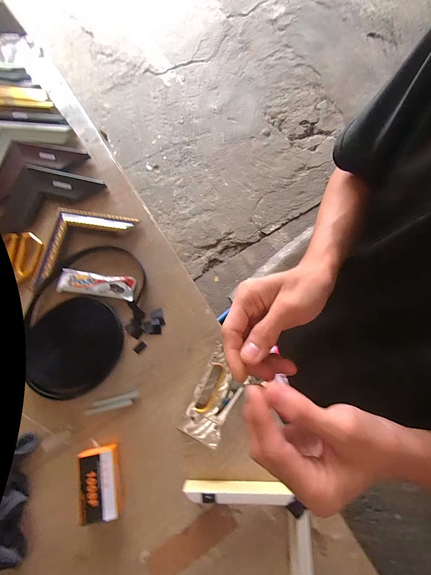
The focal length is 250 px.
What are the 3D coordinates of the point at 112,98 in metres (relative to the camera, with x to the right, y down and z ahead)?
(-0.752, -1.384, 1.812)

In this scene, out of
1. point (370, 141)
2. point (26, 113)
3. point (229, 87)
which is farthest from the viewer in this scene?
point (229, 87)

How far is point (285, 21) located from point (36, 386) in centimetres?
288.5

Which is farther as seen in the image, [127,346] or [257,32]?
[257,32]

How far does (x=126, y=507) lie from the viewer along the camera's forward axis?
17.62 inches

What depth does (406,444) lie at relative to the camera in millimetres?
173

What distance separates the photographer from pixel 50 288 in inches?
21.37

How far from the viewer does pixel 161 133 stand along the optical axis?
66.79 inches

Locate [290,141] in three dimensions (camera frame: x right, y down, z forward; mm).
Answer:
(500, -969, 1647)

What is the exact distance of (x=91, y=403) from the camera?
0.49m

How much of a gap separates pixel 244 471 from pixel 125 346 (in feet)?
1.08

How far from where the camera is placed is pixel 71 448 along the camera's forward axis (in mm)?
471

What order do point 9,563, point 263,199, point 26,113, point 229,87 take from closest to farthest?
1. point 9,563
2. point 26,113
3. point 263,199
4. point 229,87

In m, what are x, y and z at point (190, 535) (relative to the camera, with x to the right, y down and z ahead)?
(-0.044, 0.434, 0.434)

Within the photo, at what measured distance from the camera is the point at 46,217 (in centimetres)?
59.1

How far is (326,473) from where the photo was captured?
0.16 meters

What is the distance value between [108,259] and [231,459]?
0.48 m

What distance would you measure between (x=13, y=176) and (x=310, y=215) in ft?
4.54

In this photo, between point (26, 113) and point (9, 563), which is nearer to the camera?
point (9, 563)

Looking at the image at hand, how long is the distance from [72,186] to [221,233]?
37.75 inches

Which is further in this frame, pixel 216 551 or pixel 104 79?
pixel 104 79

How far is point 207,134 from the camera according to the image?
1671 mm

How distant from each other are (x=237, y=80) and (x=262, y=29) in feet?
1.93
